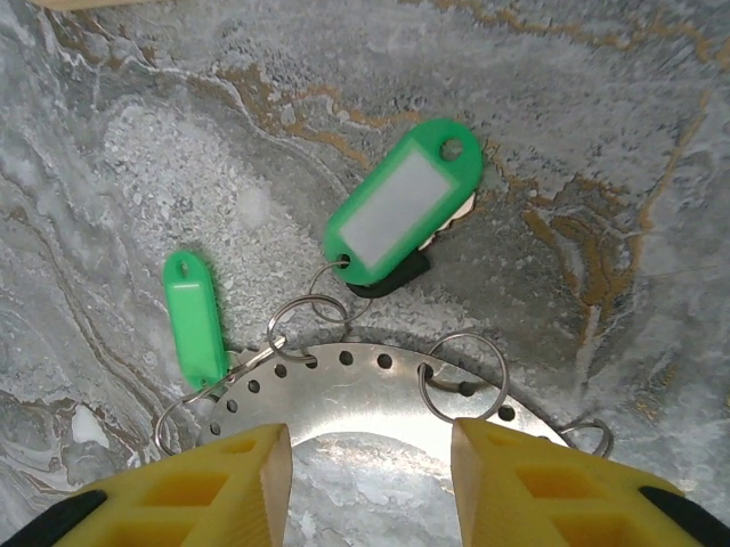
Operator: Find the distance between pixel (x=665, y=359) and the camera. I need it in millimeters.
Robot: Roughly 100 millimeters from the viewpoint.
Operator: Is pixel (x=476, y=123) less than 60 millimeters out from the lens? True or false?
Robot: false
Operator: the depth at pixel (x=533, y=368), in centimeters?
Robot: It's about 11.1 centimeters away.
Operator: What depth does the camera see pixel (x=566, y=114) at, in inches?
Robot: 3.9 inches or so.
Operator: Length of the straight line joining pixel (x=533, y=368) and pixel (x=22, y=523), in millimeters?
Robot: roughly 253 millimeters
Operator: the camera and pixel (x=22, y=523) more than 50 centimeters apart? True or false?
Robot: false
